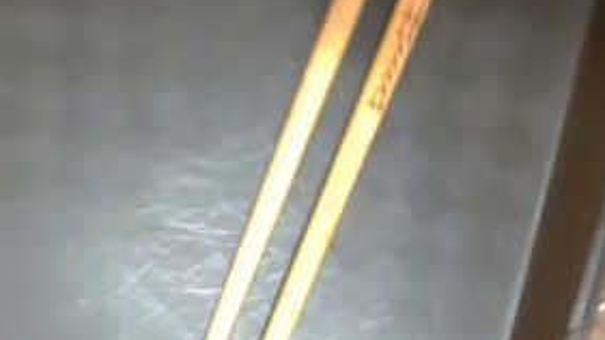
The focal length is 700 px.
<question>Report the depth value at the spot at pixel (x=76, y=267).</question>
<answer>The camera is 20.2 cm from the spot at pixel (x=76, y=267).</answer>
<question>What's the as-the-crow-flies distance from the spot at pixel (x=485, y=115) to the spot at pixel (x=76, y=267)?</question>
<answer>Somewhere around 12.3 cm.</answer>
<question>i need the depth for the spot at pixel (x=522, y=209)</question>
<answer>18.8 cm, roughly.</answer>
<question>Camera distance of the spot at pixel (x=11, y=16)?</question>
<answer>18.2 cm from the camera.</answer>
